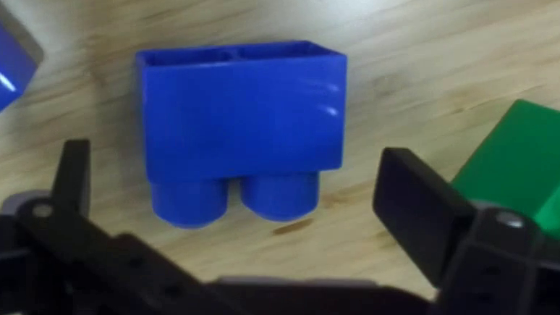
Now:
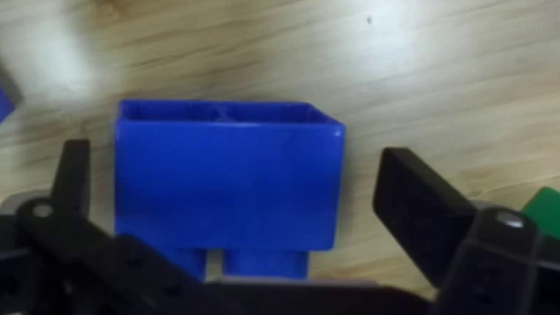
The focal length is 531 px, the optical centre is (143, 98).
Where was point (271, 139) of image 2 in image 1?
[284, 72]
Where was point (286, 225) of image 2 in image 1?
[301, 149]
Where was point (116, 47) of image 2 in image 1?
[129, 2]
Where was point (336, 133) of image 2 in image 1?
[338, 65]
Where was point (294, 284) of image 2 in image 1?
on the gripper
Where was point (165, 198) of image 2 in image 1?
[192, 135]
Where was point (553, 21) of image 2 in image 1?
out of view
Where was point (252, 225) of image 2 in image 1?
[271, 152]
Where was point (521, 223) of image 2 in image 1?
on the gripper
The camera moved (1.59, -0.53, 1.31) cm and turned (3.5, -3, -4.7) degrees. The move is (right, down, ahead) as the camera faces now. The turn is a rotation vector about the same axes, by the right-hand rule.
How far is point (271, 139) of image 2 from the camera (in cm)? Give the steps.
Same point in image 1: (284, 72)
Lens distortion: small
With the camera's turn undone = (284, 72) rotated by (-3.5, 3, 4.7) degrees = (314, 117)
Shift in x = 314 − 271 = 43 px
Pixels from centre = 314 − 143 = 171 px
Depth = (focal length × move right − pixels from centre × move ahead) ÷ shift = (531 × 1.59 − 171 × 1.31) ÷ 43 = (844.29 − 224.01) ÷ 43 = 620.28 ÷ 43 = 14.4 cm
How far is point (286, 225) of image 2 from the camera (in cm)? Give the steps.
Same point in image 1: (301, 149)
Lens distortion: small
With the camera's turn undone = (301, 149) rotated by (-3.5, 3, 4.7) degrees = (327, 197)
Shift in x = 327 − 286 = 41 px
Pixels from centre = 327 − 143 = 184 px
Depth = (focal length × move right − pixels from centre × move ahead) ÷ shift = (531 × 1.59 − 184 × 1.31) ÷ 41 = (844.29 − 241.04) ÷ 41 = 603.25 ÷ 41 = 14.7 cm
